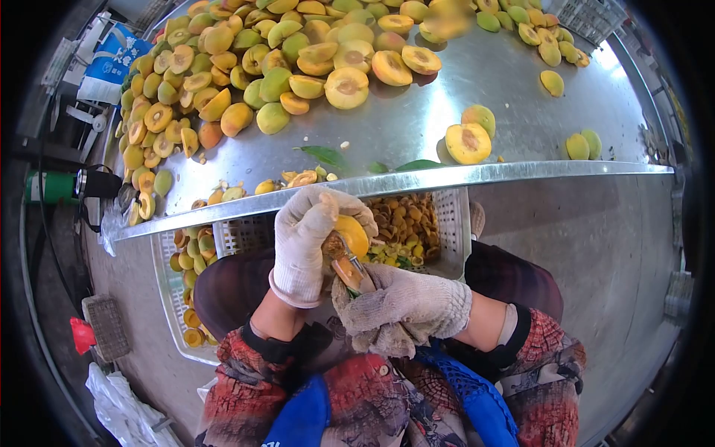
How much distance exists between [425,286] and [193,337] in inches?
32.06

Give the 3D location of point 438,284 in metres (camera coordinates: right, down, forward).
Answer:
(0.080, 0.058, 0.197)

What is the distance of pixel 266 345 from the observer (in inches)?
8.52

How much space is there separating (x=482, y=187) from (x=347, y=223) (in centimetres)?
64.1

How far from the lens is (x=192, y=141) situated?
13.50 inches

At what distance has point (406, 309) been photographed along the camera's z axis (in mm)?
176

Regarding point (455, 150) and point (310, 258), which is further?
point (455, 150)

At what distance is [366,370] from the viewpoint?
22.0 centimetres

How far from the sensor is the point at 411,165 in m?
0.309

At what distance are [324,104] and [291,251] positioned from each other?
0.268 metres

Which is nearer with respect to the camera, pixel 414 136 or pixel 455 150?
pixel 455 150

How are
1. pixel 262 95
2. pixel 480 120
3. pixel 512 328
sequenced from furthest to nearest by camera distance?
pixel 262 95
pixel 480 120
pixel 512 328

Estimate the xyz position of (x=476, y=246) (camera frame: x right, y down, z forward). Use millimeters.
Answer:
(294, 59, 482)

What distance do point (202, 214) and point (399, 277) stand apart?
30.5cm

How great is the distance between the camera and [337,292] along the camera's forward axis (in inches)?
7.82

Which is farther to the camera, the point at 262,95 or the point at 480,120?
the point at 262,95

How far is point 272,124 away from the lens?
1.080ft

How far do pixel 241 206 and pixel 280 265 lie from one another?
0.146 metres

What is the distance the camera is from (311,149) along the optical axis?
335 millimetres

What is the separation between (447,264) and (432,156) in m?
0.321

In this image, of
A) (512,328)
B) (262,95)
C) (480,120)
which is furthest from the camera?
(262,95)

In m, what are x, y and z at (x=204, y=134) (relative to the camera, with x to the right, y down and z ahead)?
(-0.283, -0.168, 0.348)

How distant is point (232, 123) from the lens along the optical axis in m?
0.328
